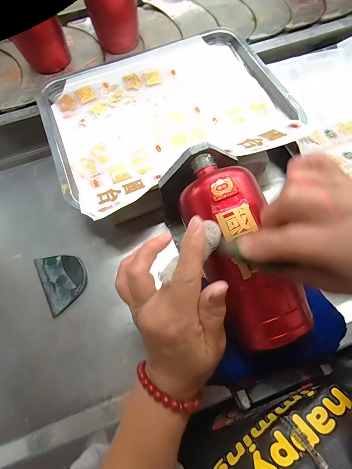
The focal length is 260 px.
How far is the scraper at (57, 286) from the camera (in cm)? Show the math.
Endpoints: (36, 258), (56, 317)
Real size ≈ 8.3 cm
Size in the image = sqrt((56 - 36)^2 + (317 - 258)^2) = 62 px
Depth = focal length * real size / size in the image = 260 * 8.3 / 62 = 34.8 cm
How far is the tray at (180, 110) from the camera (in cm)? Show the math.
Endpoints: (60, 185), (289, 91)
Real size ≈ 36.2 cm
Size in the image = sqrt((289 - 60)^2 + (185 - 91)^2) = 248 px
Depth = focal length * real size / size in the image = 260 * 36.2 / 248 = 38.0 cm
